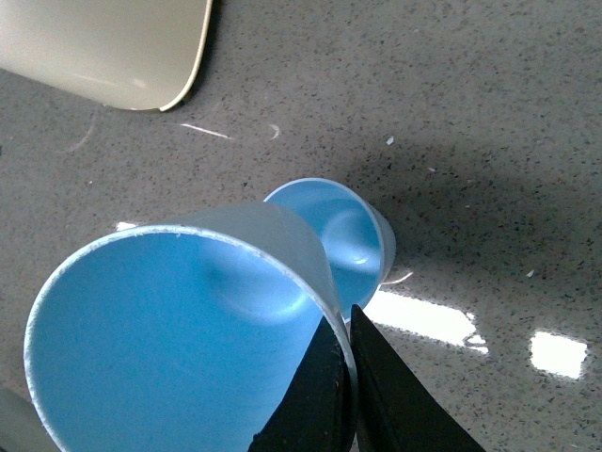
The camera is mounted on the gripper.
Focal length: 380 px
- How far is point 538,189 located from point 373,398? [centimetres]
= 20.2
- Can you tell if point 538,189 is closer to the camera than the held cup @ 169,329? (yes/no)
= no
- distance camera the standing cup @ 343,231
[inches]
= 10.1
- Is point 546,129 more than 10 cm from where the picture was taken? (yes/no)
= yes
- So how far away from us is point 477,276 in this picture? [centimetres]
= 23.3
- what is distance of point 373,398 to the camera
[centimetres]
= 7.0
